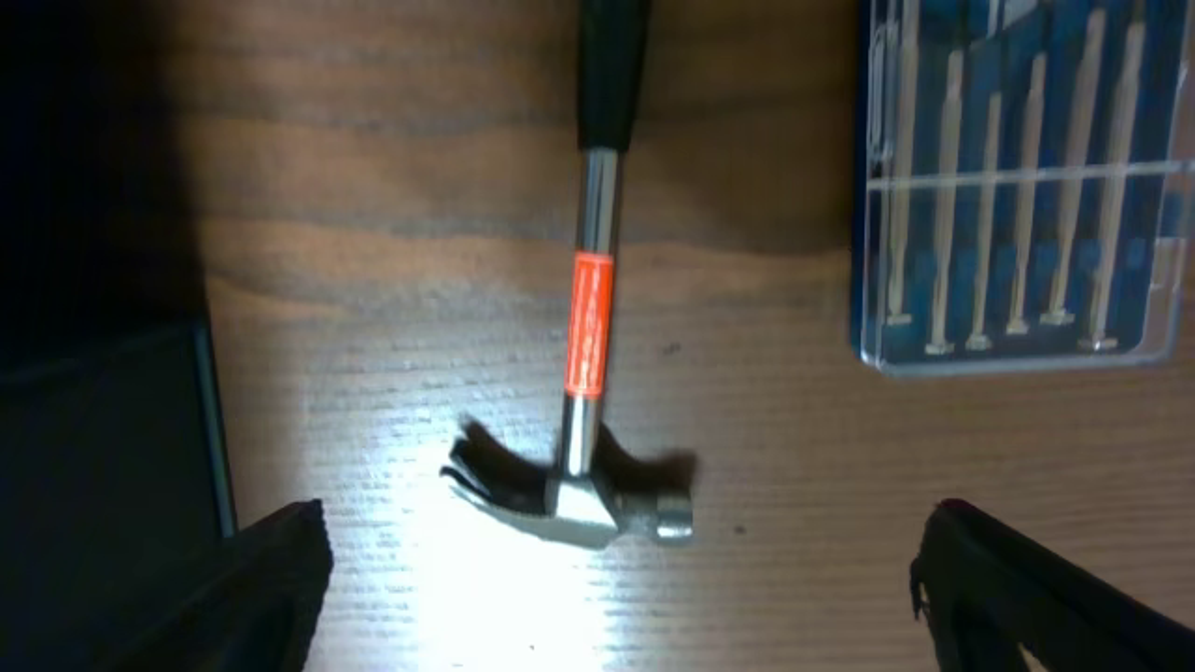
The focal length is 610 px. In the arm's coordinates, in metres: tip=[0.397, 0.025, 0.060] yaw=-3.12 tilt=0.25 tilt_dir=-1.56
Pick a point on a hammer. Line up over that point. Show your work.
Hammer: at (562, 503)
Spot straight below the gripper: (591, 429)
Offset right in the image ≈ -0.006 m
Offset up in the image ≈ -0.020 m
Image right, in the arm's axes = (cos(yaw), sin(yaw)) = (cos(-3.12), sin(-3.12)) = (-1.000, -0.022)
Image up, in the arm's axes = (-sin(yaw), cos(yaw)) = (0.022, -1.000)
Move = offset right × image right + offset up × image up = -0.006 × (-1.000, -0.022) + (-0.020) × (0.022, -1.000) = (0.006, 0.020) m
New position = tip + move = (0.397, 0.025) + (0.006, 0.020) = (0.403, 0.045) m
Distance to move = √(0.006² + 0.020²) = 0.021 m
Lined up before moving (within 0.02 m)? 0.021 ≥ 0.02, so no
